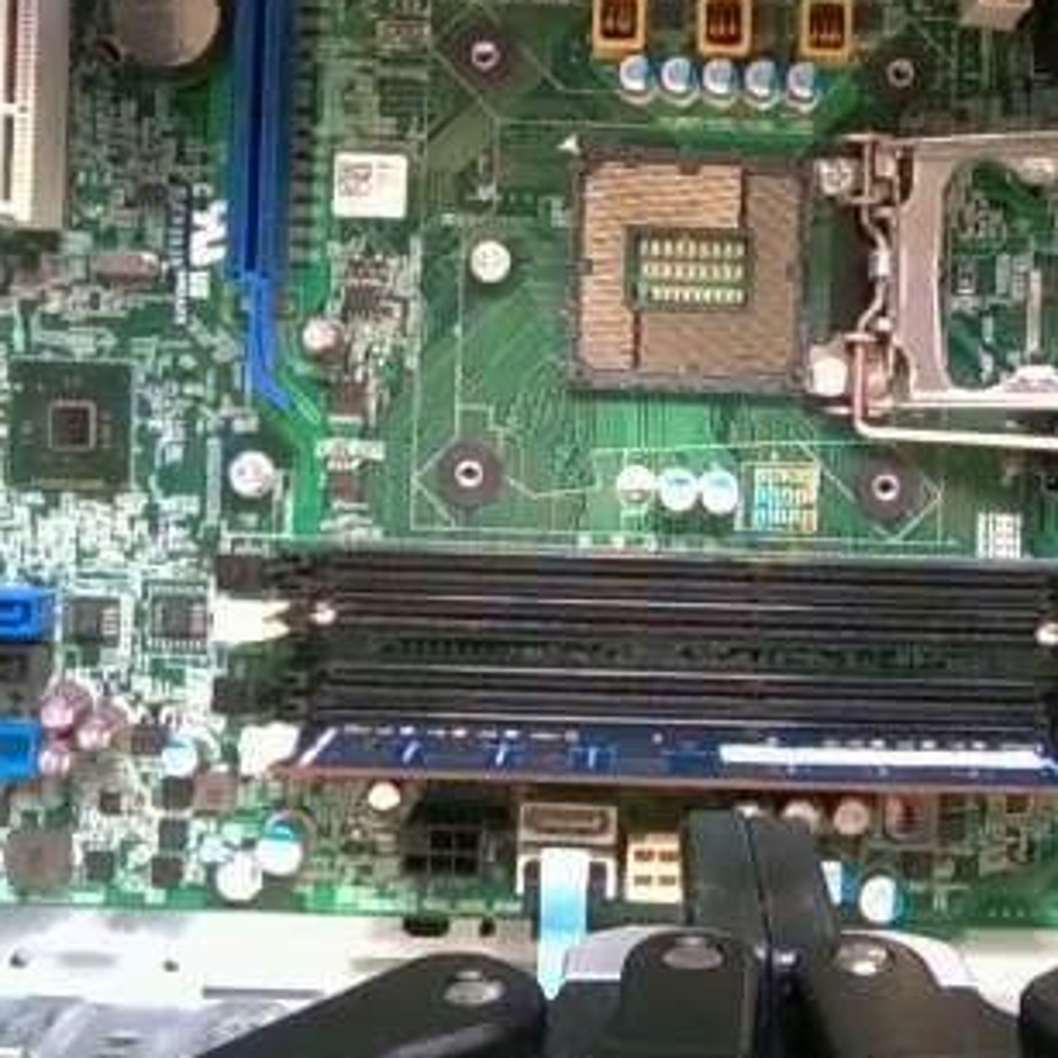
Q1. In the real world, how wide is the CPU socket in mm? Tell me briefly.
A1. Somewhere near 40 millimeters.

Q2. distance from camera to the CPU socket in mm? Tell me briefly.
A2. Looks like 245 millimeters.

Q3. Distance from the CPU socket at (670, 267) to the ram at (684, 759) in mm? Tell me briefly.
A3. Approximately 86 millimeters.

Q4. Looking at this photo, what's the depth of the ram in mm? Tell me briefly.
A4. Around 228 millimeters.

